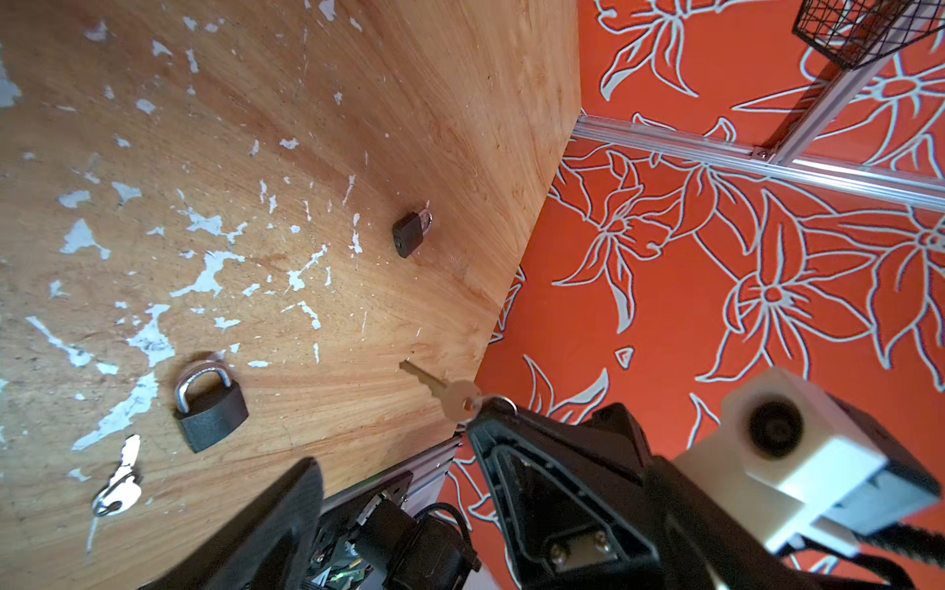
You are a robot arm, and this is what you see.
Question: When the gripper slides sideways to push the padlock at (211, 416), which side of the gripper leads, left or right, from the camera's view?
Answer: left

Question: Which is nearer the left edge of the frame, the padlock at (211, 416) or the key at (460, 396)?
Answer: the padlock

